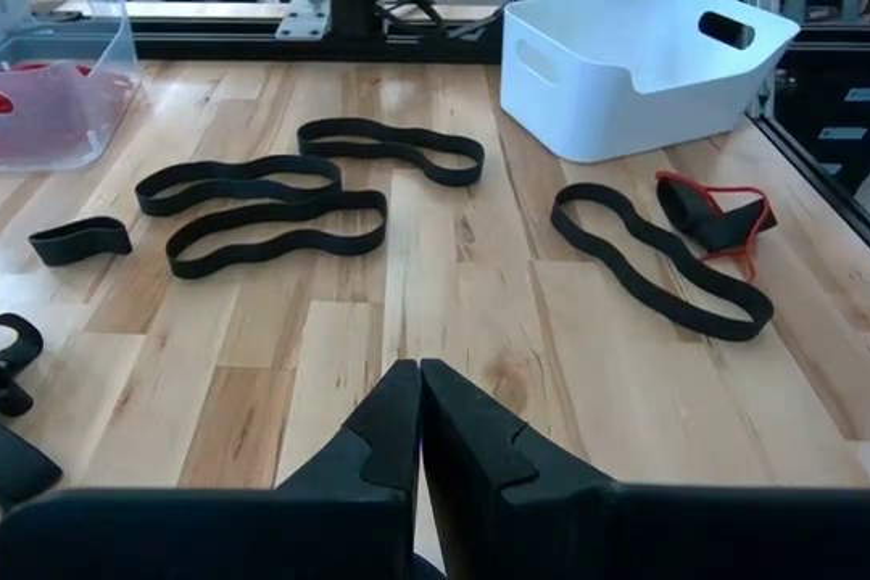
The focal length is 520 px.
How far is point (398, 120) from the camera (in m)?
0.459
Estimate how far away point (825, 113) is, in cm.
55.1
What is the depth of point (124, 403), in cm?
26.0
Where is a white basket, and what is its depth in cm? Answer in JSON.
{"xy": [624, 86], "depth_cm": 35.7}
